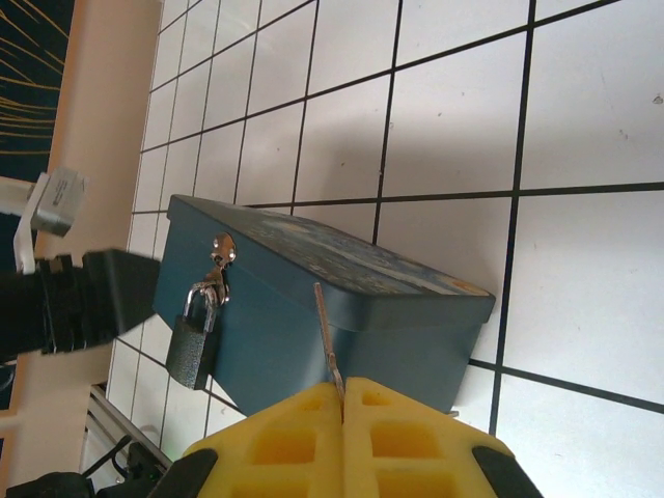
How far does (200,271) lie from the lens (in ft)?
0.70

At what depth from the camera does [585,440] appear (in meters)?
0.20

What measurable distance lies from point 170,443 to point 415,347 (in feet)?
1.37

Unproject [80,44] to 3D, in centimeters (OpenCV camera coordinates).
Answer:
(-40.5, -33.7, 65.3)

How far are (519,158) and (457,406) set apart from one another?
0.492ft

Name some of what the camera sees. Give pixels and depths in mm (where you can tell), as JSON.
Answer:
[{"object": "closed blue box", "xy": [272, 358], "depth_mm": 167}, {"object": "key", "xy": [324, 332]}, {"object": "padlock", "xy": [192, 350], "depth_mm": 197}]

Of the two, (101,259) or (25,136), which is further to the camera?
(25,136)

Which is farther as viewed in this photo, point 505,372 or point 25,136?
point 25,136

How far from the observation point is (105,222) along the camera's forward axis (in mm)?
677

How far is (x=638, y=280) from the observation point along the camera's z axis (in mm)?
189

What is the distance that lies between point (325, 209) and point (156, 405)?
36.4 centimetres

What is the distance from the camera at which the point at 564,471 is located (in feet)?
0.66

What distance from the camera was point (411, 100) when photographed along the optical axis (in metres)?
0.29

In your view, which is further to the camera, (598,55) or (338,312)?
(598,55)

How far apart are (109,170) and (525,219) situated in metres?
0.67

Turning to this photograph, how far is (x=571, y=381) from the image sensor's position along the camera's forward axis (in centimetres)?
20.4

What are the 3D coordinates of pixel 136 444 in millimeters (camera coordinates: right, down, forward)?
(-253, 248, 527)

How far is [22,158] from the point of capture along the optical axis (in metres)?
0.61
